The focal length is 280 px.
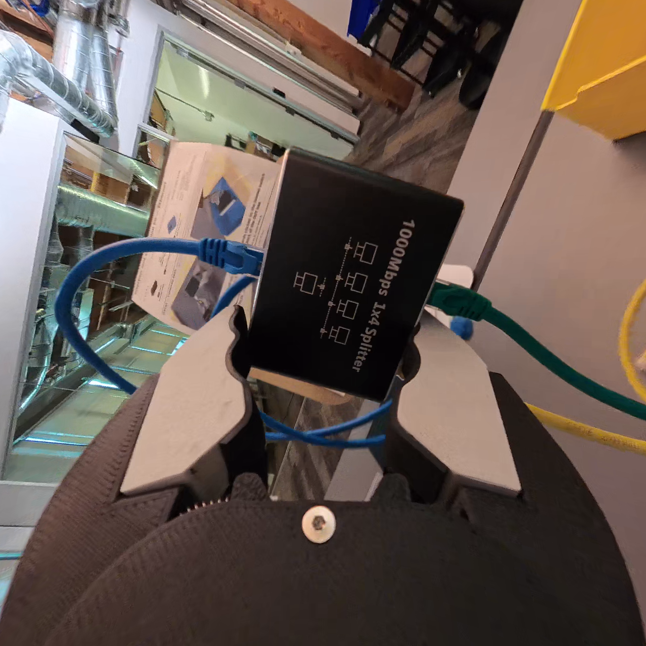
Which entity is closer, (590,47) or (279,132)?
(590,47)

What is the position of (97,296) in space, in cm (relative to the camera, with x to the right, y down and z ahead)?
(-389.1, -45.2, 500.4)

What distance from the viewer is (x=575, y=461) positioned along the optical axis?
272 millimetres

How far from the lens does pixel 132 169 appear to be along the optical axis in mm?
3266

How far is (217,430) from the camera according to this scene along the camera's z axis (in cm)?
7.0

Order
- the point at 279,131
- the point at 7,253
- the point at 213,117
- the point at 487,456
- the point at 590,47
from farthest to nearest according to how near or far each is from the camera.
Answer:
the point at 213,117
the point at 279,131
the point at 7,253
the point at 590,47
the point at 487,456

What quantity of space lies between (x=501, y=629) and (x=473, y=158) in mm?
660

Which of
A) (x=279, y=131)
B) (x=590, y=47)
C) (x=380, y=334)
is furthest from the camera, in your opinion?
(x=279, y=131)

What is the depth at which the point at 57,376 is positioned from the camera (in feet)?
11.571

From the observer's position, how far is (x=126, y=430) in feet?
0.233

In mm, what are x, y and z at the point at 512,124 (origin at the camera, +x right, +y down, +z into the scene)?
(314, -328, 469)

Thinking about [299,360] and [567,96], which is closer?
[299,360]

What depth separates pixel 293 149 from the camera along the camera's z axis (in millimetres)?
94

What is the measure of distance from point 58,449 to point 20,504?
1.156 m

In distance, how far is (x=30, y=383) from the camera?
3.006 metres

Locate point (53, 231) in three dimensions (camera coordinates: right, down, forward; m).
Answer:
(-2.589, -0.880, 2.800)

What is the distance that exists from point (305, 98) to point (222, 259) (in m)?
4.380

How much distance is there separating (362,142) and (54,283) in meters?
3.827

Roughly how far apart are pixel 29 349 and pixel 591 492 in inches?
131.75

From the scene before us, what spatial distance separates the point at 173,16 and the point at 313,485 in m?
4.823

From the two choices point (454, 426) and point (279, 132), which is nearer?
point (454, 426)

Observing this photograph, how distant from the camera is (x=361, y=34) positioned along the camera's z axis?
191.3 centimetres

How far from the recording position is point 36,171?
2.040 metres
